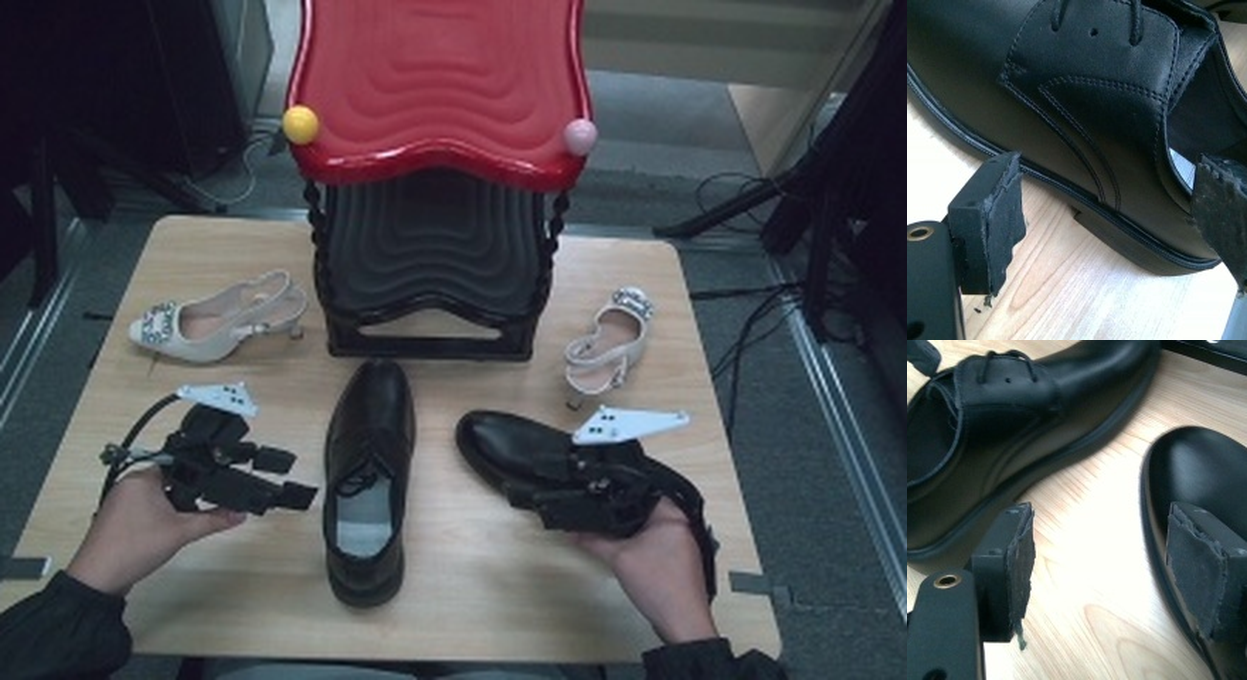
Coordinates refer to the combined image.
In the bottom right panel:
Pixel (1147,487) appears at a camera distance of one hundred ninety-one millimetres.
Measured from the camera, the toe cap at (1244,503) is one hundred thirty-nine millimetres away.
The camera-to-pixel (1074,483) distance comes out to two hundred fifty-five millimetres.
